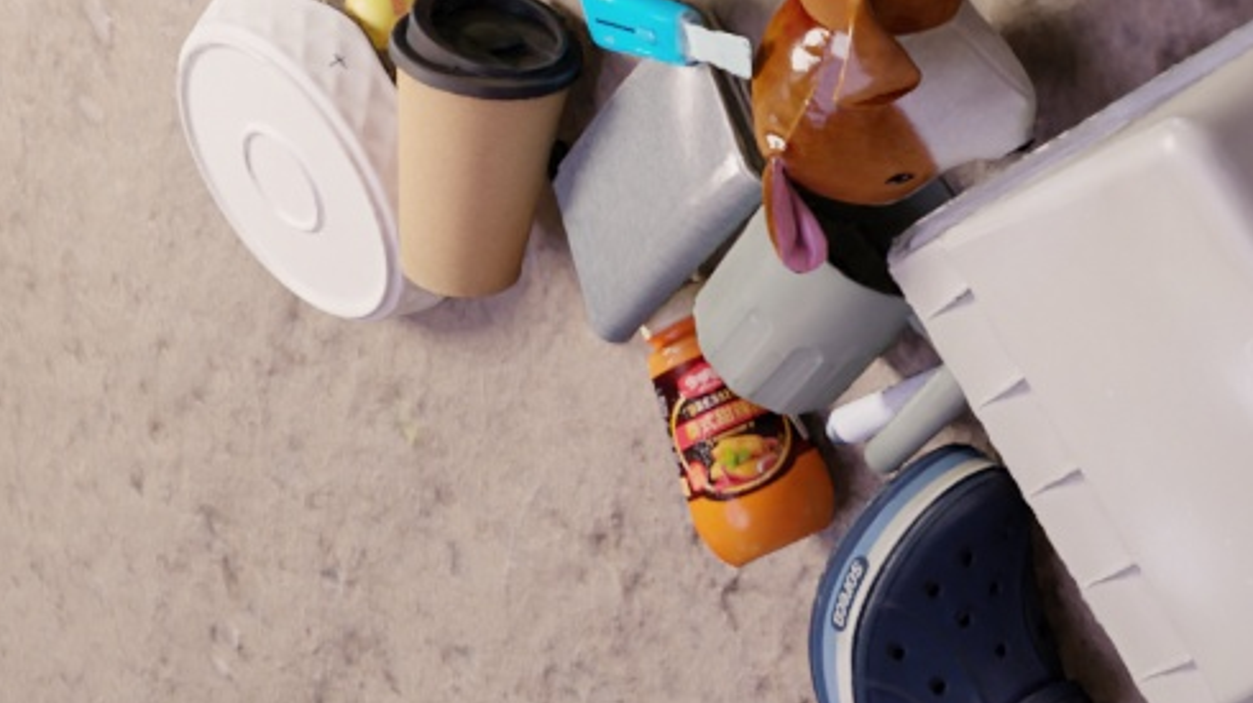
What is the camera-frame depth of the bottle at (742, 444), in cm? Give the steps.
Opposite edges: (680, 315), (782, 550)
True span across the view ≈ 11.9 cm
Span in pixels = sqrt((782 - 680)^2 + (550 - 315)^2) = 256 px
Focal length ≈ 2350 px
Distance from the camera = focal length * true span / span in pixels = 2350 * 11.9 / 256 = 109.2 cm
